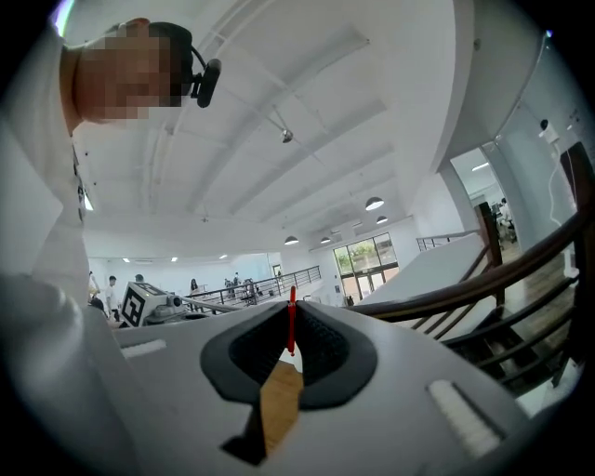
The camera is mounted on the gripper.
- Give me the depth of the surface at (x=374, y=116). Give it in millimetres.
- about 2188 mm
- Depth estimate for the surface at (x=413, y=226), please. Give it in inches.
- about 226.3 in
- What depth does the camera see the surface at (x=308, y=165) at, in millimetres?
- about 3638 mm
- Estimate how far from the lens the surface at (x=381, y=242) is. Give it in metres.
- about 6.591 m
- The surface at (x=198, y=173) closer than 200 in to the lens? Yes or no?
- yes
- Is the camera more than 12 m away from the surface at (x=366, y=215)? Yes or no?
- no
